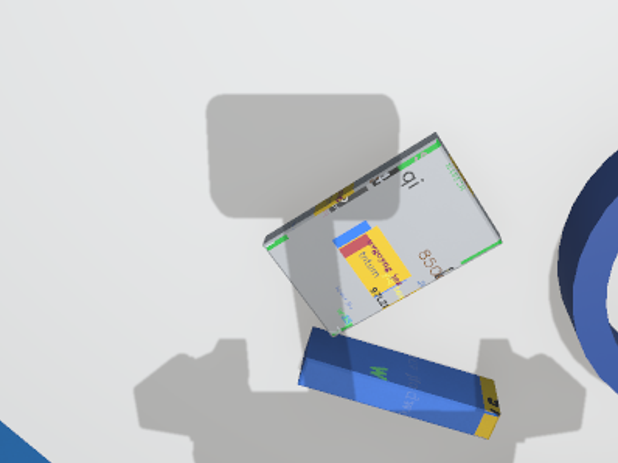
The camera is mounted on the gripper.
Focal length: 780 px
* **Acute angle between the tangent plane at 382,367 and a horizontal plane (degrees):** 90 degrees
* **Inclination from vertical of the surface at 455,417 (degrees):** 90 degrees
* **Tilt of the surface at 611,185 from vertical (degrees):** 0 degrees
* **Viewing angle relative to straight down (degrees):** 23 degrees
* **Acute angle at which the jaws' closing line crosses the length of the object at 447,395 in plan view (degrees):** 18 degrees
